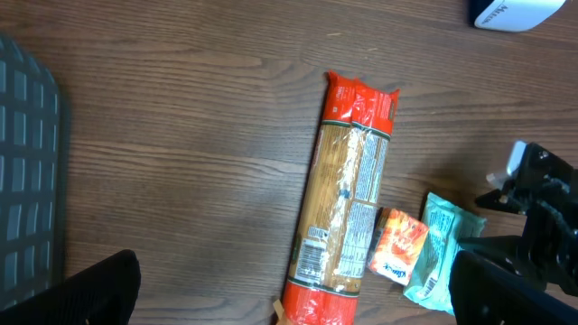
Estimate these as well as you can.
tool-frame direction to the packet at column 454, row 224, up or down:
down
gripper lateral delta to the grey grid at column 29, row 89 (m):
left 0.226
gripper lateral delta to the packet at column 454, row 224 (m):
right 0.197
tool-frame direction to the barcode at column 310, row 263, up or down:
down
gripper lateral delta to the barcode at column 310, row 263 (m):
right 0.021
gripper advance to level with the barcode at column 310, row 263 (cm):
16.6
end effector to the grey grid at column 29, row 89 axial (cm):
18.3
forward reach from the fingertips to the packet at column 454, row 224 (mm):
212
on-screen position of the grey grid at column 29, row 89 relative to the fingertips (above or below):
above
